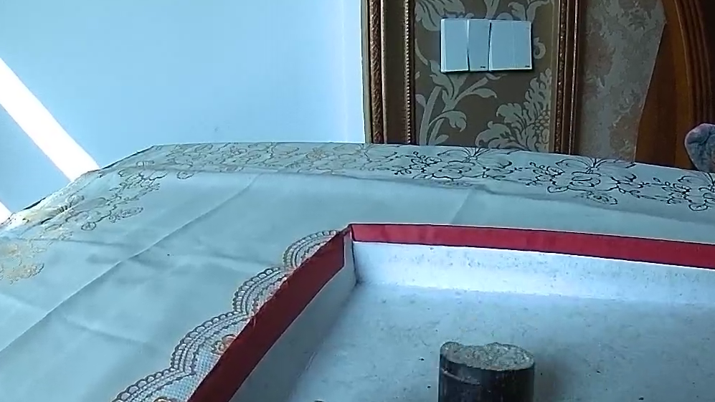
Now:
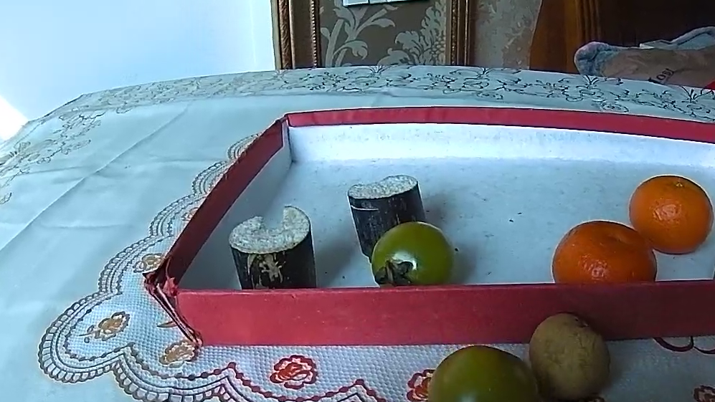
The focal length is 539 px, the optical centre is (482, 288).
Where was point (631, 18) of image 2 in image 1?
out of view
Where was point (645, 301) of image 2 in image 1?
out of view
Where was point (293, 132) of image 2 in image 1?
[359, 247]
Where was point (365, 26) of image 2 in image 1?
[464, 95]
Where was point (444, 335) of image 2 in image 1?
out of view
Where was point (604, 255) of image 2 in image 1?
out of view
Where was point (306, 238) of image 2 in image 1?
out of view
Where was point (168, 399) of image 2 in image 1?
out of view
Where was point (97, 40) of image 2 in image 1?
[174, 88]
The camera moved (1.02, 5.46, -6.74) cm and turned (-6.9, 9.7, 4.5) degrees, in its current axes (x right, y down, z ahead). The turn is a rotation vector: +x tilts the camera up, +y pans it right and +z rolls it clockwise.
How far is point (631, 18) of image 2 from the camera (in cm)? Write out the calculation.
In image 1: out of view, so can't triangulate
Estimated depth ≈ 118.3 cm
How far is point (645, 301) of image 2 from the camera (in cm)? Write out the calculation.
In image 1: out of view, so can't triangulate
Estimated depth ≈ 19.2 cm
